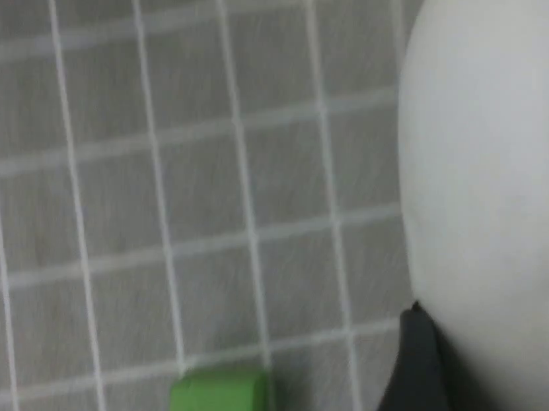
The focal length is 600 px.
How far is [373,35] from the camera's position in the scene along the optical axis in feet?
0.899

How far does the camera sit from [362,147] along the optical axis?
276mm

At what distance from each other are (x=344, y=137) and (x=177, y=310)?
0.365 ft

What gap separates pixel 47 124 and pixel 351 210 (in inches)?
5.76

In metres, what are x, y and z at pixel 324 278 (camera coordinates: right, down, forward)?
(0.023, 0.034, 0.276)

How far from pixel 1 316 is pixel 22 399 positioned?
3.9 cm

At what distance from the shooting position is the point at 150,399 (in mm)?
283

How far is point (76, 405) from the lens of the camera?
28.7cm

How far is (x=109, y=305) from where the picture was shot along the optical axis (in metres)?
0.288

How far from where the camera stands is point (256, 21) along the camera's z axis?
280 millimetres

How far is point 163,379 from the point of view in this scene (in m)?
0.283

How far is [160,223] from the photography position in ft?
0.938

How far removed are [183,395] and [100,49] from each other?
0.529 feet

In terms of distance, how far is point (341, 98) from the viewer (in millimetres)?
277

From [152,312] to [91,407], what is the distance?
0.051 metres

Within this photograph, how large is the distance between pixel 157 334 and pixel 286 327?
0.059 meters

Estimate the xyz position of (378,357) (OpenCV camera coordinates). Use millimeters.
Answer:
(48, 70, 271)

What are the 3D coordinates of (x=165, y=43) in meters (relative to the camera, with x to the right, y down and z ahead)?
(-0.050, -0.075, 0.286)
